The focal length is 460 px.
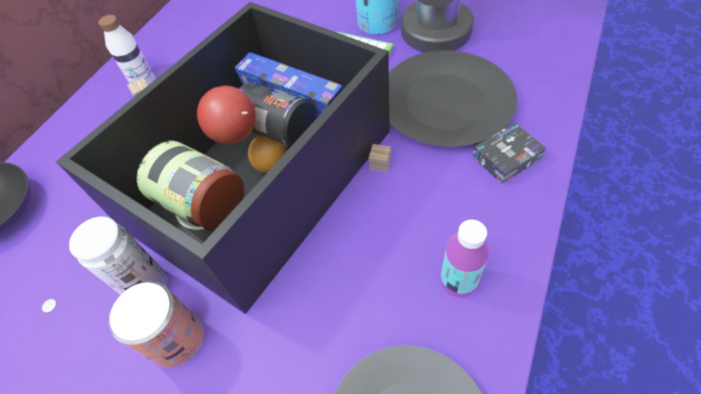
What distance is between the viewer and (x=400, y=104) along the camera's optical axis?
2.661 feet

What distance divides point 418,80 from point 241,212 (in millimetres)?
475

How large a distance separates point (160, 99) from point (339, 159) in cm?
27.0

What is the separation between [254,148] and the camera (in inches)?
27.88

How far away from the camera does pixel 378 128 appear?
738 mm

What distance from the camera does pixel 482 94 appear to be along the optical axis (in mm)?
814

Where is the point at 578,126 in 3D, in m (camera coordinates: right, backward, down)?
(0.378, -0.762, -0.117)

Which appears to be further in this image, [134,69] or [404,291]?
[134,69]

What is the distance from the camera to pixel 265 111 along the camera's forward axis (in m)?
0.652

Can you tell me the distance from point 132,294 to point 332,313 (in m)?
0.247

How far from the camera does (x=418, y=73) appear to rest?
0.851m

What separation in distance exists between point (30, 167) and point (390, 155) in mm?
629

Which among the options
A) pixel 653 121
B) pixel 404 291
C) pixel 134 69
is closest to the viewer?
pixel 404 291

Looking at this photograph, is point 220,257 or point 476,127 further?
point 476,127

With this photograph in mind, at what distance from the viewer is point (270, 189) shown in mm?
539

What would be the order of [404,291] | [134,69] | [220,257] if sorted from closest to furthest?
[220,257]
[404,291]
[134,69]

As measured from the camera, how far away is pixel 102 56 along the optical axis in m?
1.006

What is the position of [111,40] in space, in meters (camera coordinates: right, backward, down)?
(-0.422, -0.811, -0.277)

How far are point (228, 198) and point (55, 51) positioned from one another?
24.10 inches

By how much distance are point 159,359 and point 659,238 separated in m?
1.666

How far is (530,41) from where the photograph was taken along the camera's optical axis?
88.9cm

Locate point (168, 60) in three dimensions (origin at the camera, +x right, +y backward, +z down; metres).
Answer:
(-0.374, -0.944, -0.280)
